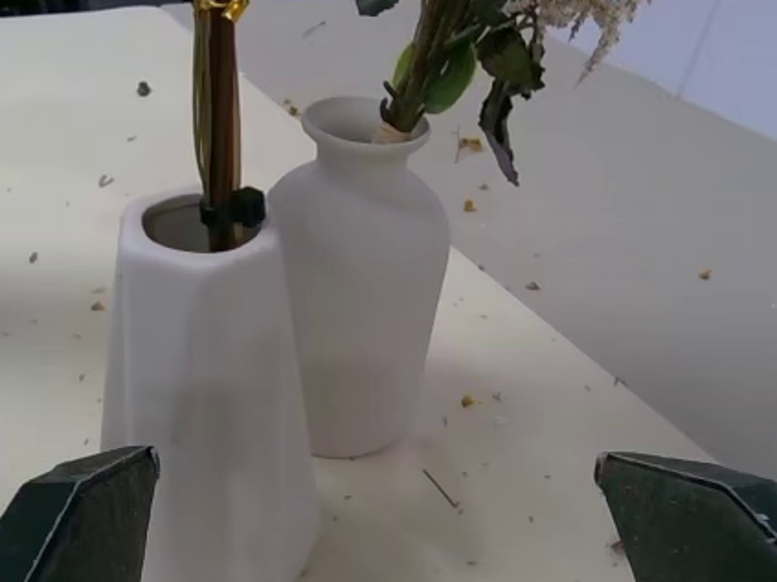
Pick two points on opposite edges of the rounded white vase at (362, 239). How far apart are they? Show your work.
True span ≈ 14.4 cm
Edge pixels: (336, 98), (399, 440)
Span in the image = √((399 − 336)² + (440 − 98)²) = 348 px
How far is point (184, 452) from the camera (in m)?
0.201
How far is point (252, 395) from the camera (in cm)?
19.4
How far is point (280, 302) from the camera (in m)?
0.189
